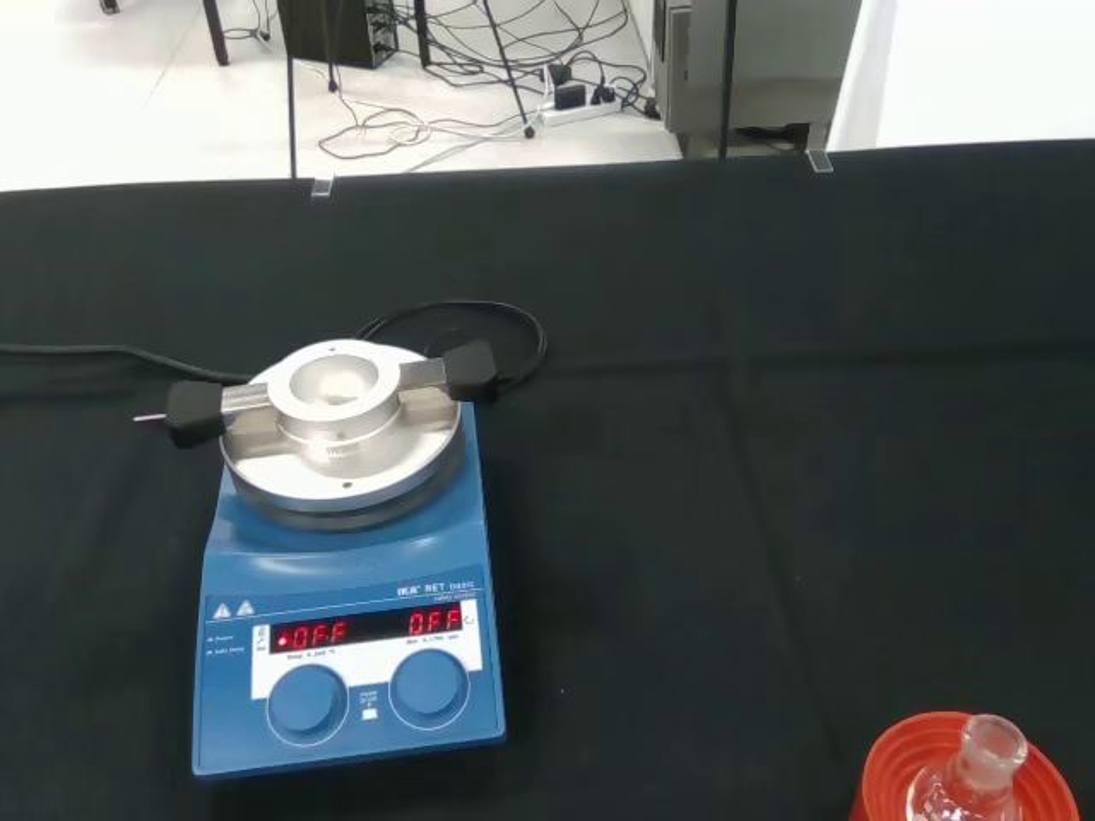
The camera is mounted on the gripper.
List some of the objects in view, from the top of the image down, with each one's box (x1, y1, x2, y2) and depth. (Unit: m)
1. white power strip: [541, 87, 623, 127], 2.809 m
2. red plastic container: [850, 712, 1080, 821], 0.503 m
3. clear glass flask: [907, 715, 1028, 821], 0.453 m

